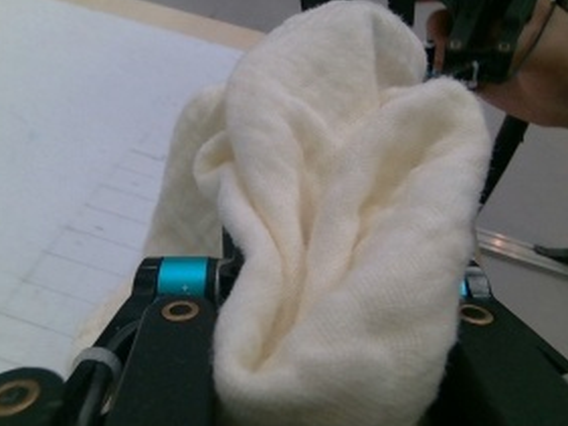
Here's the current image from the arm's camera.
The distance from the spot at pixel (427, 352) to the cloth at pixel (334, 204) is 28 mm.
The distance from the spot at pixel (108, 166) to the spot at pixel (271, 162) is 227 mm.
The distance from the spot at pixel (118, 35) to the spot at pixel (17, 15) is 95 mm.
